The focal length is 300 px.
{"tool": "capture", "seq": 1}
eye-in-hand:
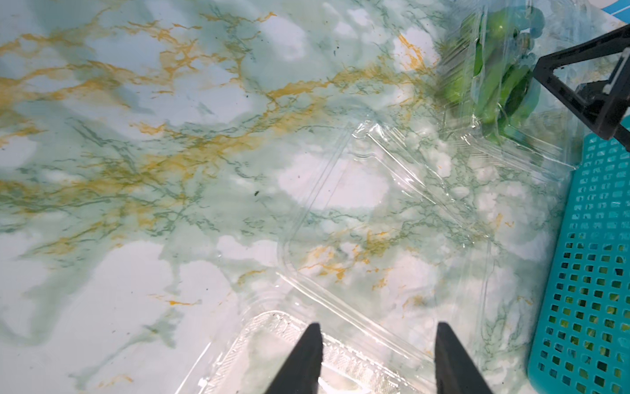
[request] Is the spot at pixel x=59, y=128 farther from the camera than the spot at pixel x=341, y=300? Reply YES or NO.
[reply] NO
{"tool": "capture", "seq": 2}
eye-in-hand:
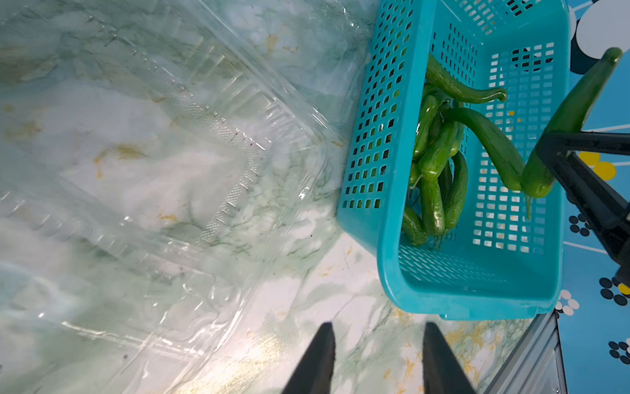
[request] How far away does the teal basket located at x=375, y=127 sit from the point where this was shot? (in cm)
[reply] 21.4 centimetres
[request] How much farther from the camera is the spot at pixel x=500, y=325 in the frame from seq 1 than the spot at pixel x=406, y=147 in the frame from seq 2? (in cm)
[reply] 10.0 centimetres
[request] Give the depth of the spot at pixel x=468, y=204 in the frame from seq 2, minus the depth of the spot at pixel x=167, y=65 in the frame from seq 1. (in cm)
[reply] 15.9 centimetres
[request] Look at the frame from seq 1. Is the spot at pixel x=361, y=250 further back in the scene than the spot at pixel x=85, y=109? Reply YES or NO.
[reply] YES
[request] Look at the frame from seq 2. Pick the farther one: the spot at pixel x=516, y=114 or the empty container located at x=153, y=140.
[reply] The spot at pixel x=516, y=114
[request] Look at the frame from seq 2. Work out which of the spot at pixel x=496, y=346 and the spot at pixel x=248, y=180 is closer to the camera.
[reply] The spot at pixel x=248, y=180
